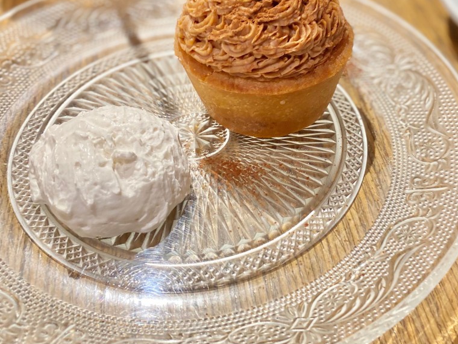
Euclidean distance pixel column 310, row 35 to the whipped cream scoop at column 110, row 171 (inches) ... 3.8
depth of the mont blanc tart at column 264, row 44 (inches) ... 14.5
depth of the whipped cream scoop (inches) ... 13.7
